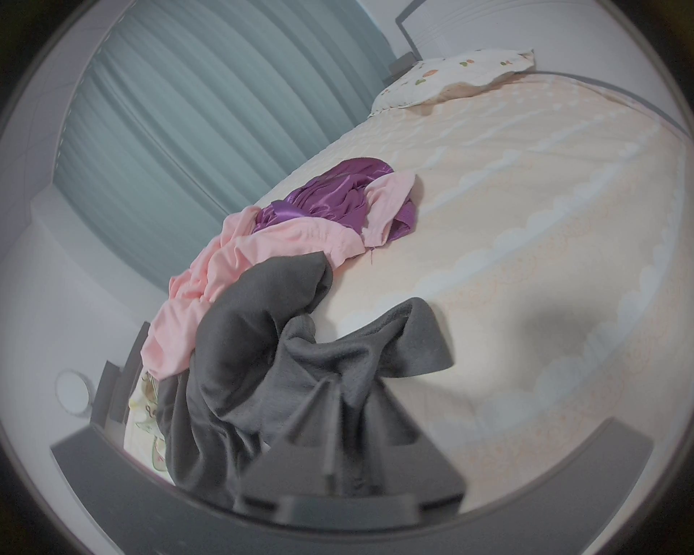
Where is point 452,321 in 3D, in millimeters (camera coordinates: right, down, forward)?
(55, 22, 89)

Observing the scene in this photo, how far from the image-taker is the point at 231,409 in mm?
107

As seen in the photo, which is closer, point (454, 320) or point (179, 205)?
point (454, 320)

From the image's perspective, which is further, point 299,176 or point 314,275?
point 299,176

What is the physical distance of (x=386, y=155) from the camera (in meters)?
0.275

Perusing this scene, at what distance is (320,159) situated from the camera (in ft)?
2.153

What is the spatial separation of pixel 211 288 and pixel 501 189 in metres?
0.250

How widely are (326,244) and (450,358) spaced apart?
117 millimetres

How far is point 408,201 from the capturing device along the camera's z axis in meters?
0.153

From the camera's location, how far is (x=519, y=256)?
83 mm

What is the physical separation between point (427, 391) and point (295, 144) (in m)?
1.496

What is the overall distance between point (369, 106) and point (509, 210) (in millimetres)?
1452

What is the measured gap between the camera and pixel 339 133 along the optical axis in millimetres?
1112

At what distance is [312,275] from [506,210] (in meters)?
0.149

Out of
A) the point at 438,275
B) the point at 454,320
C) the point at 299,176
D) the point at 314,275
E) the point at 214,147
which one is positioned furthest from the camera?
the point at 214,147

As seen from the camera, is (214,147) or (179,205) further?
(179,205)

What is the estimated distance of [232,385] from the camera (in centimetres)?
10.9

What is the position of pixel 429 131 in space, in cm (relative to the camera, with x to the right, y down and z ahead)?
(14.2, -25.3, 25.6)

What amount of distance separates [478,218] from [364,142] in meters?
0.456

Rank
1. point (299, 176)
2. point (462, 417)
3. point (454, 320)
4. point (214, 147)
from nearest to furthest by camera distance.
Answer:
1. point (462, 417)
2. point (454, 320)
3. point (299, 176)
4. point (214, 147)

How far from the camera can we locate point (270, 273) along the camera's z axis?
12.7 centimetres

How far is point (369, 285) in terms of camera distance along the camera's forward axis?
13.4cm

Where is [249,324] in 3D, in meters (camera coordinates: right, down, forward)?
(-0.065, 0.031, 0.115)
